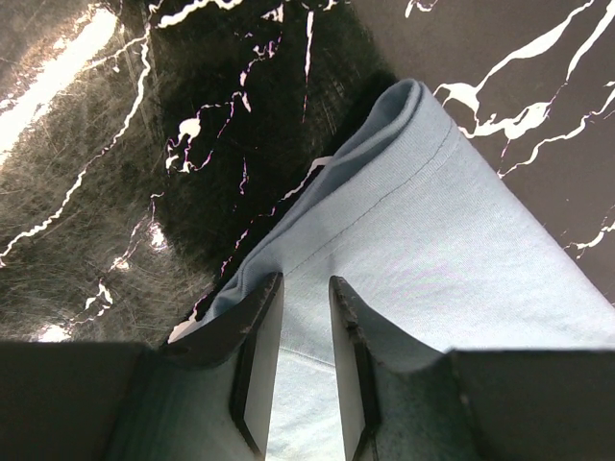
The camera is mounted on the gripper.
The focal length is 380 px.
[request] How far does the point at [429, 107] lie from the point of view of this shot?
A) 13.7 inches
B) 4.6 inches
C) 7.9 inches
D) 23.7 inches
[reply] B)
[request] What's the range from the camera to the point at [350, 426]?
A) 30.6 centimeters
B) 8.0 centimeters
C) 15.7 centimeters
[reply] B)
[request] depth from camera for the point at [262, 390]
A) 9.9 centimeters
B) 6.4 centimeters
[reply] A)
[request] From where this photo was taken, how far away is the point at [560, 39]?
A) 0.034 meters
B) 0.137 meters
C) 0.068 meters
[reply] B)
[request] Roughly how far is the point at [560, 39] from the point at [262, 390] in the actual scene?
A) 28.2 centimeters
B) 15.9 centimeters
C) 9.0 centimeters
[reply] B)
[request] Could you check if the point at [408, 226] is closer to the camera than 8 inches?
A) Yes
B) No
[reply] A)
